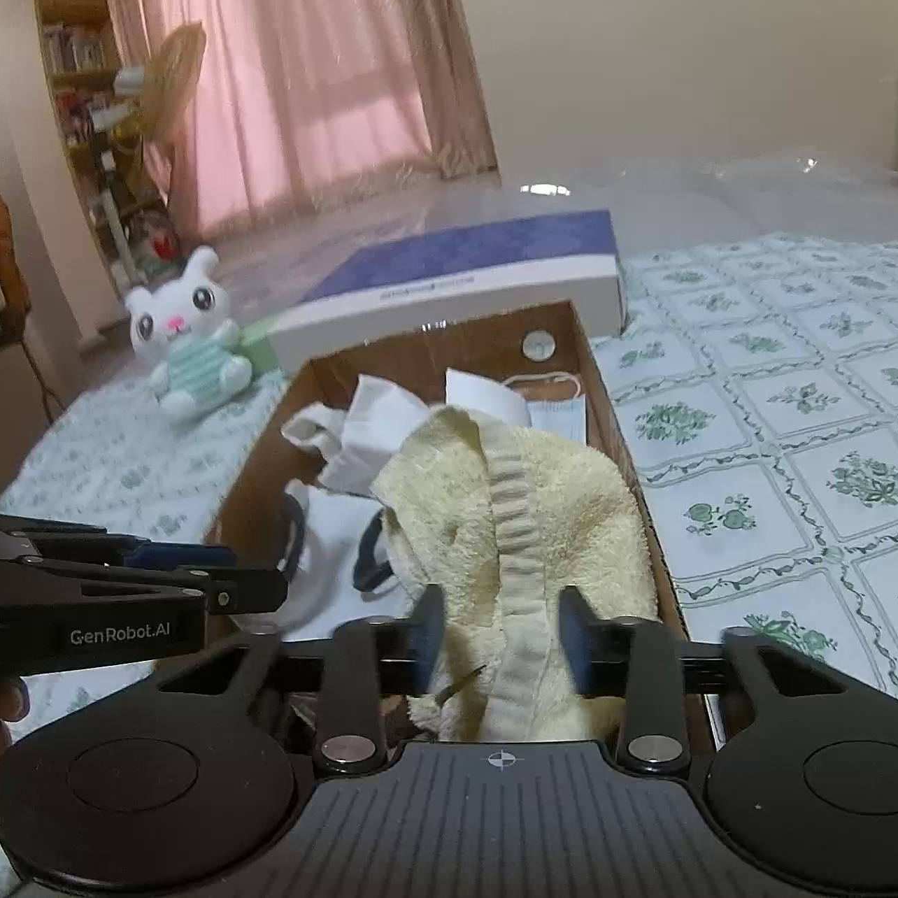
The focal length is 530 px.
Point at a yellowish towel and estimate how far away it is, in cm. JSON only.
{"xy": [500, 514], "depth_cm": 19.6}
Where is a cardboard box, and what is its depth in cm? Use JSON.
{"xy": [473, 271], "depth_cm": 48.6}
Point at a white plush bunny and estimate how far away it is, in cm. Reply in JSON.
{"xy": [181, 331], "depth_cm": 47.1}
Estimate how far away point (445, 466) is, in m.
0.222
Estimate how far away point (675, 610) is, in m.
0.162
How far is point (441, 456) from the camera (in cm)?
22.5
